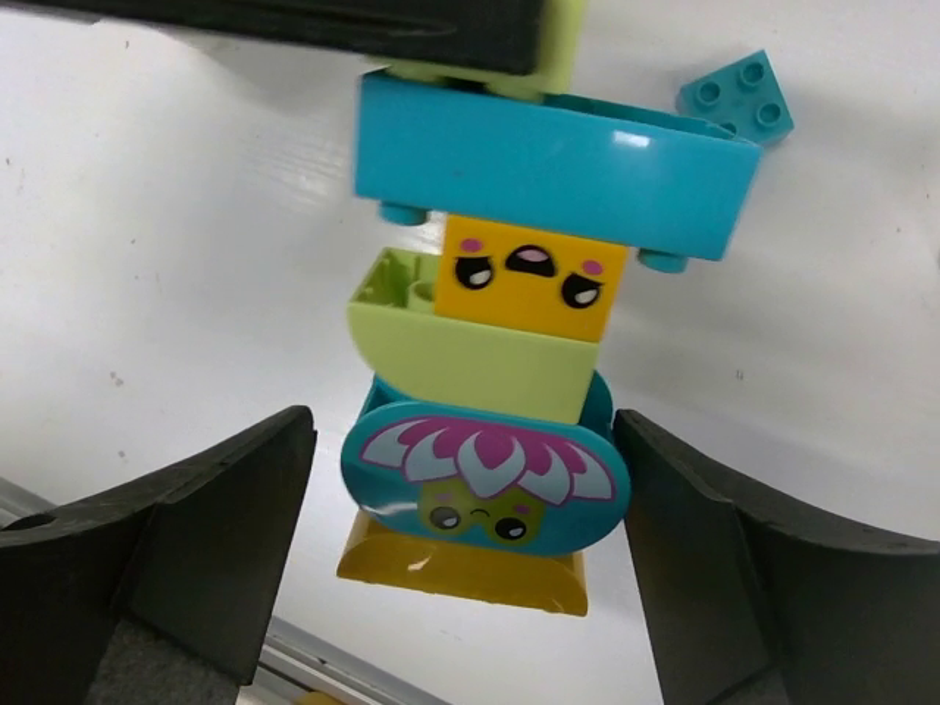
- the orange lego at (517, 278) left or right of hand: right
